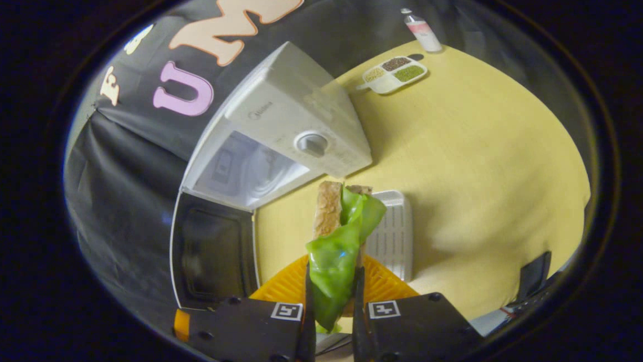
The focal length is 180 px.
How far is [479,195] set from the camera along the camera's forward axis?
174 millimetres

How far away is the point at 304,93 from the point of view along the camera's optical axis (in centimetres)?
18.3

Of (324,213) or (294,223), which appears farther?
(294,223)

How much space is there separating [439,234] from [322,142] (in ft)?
0.722

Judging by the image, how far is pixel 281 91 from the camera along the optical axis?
0.161m

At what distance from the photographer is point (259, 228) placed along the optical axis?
19.63 inches

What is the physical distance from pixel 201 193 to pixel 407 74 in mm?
626

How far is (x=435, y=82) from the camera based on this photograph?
269 mm

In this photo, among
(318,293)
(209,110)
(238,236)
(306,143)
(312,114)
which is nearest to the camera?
(318,293)

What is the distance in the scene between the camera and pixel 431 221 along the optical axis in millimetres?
214

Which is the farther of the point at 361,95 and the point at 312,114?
the point at 361,95

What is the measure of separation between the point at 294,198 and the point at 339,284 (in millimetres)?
352

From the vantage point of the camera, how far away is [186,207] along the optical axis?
363 mm

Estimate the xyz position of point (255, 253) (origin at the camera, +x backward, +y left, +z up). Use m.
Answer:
(-0.450, 0.194, -0.235)

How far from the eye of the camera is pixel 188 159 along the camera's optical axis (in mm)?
817

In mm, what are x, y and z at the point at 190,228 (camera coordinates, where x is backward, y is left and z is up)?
(-347, 337, -134)

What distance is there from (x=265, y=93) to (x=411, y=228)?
0.268m

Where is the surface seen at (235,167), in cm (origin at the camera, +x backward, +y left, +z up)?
(-52.2, 27.5, 4.8)

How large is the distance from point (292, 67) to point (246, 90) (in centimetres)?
9.0

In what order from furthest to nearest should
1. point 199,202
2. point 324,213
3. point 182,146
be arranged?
point 182,146, point 199,202, point 324,213

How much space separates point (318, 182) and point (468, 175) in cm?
29.6

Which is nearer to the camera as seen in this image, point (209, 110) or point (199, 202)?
point (199, 202)

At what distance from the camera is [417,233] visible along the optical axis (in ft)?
0.728
